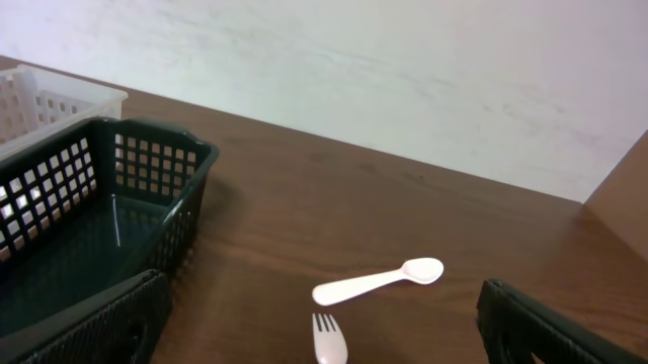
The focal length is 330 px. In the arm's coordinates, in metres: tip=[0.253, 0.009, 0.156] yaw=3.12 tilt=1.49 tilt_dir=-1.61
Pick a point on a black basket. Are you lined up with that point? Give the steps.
Black basket: at (152, 161)
Where the gripper would land if it went straight down: below the image
Offset right in the image ≈ -0.155 m
Offset up in the image ≈ 0.230 m
Image right, in the arm's axes = (cos(yaw), sin(yaw)) = (cos(3.12), sin(3.12)) = (-1.000, 0.022)
Image up, in the arm's axes = (-sin(yaw), cos(yaw)) = (-0.022, -1.000)
Move = offset right × image right + offset up × image up = -0.155 × (-1.000, 0.022) + 0.230 × (-0.022, -1.000) = (0.150, -0.233) m
Goal = tip + move = (0.253, 0.009) + (0.150, -0.233) = (0.403, -0.224) m
Length of the move = √(0.150² + (-0.233)²) = 0.277 m
Lined up (within 0.02 m)? 0.277 ≥ 0.02, so no
